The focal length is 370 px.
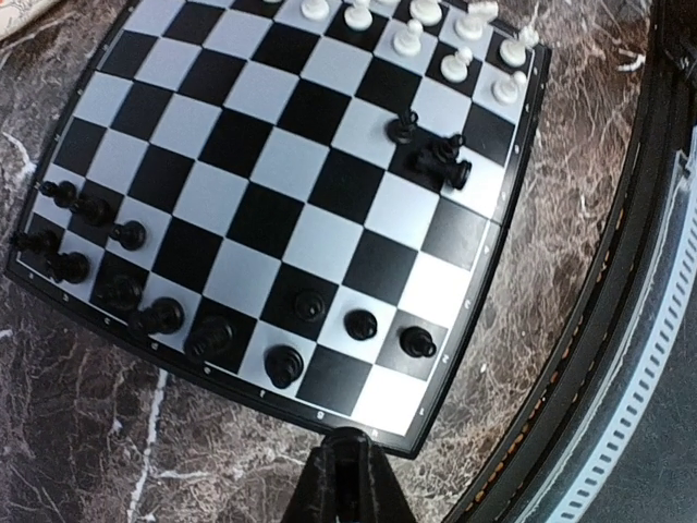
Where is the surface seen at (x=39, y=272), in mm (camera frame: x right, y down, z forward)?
(-178, 6, 173)

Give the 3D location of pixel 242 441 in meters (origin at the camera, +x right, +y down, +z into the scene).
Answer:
(-0.057, 0.105, 0.197)

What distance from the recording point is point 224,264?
0.182m

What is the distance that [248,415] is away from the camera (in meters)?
0.198

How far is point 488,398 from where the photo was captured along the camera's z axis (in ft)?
0.688

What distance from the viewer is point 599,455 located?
0.701 ft

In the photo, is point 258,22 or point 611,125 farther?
point 611,125

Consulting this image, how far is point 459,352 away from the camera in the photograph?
0.629 ft

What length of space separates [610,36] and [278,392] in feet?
1.255

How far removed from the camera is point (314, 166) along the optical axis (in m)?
0.187

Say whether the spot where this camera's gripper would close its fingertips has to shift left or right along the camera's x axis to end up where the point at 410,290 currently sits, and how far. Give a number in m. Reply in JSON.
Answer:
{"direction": "right", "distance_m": 0.034}

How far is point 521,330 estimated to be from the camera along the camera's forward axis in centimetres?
21.2

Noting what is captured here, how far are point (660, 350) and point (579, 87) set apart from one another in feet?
0.716

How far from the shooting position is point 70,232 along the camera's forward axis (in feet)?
0.576

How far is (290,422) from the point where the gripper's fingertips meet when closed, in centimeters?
10.0

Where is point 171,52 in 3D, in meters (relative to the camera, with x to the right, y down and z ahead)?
(-0.099, -0.124, 0.182)

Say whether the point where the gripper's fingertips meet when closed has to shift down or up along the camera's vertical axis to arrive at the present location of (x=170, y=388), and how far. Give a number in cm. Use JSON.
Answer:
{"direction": "down", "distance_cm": 1.9}

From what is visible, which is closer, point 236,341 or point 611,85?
point 236,341

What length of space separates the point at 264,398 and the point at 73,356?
12.9 centimetres

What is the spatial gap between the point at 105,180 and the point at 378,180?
0.152m

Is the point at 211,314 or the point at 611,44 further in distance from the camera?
the point at 611,44

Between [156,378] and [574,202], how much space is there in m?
0.289

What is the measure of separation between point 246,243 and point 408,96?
0.119 m

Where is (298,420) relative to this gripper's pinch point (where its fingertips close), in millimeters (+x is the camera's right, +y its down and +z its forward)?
(-23, 28, 91)

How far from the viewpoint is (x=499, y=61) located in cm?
19.8
